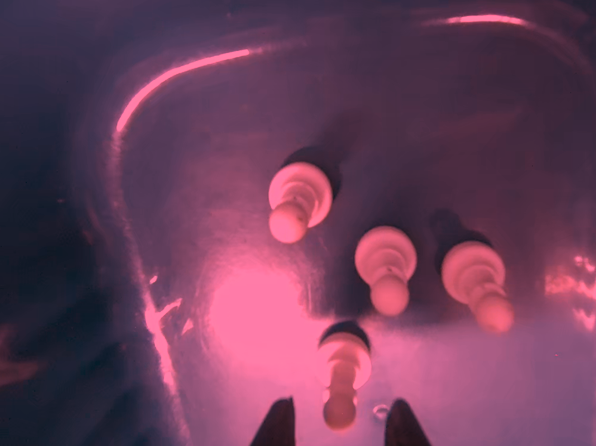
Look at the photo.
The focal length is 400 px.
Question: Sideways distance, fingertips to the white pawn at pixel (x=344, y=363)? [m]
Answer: right 0.002

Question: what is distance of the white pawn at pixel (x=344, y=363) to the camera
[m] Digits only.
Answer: 0.112

